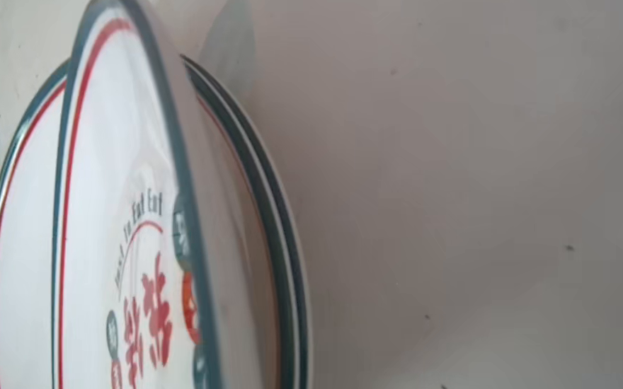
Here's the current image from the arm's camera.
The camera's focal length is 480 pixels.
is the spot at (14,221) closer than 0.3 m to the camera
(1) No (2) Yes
2
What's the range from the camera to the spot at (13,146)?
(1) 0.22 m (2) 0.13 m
1
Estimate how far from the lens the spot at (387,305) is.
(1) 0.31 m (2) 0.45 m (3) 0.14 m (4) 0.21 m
3
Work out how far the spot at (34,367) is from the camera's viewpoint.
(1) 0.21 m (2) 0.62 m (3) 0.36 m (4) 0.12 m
1
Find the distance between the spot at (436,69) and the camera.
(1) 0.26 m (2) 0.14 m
2
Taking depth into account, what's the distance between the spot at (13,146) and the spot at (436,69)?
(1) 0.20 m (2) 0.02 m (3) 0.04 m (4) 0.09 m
1
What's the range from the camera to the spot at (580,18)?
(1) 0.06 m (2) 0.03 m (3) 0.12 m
3
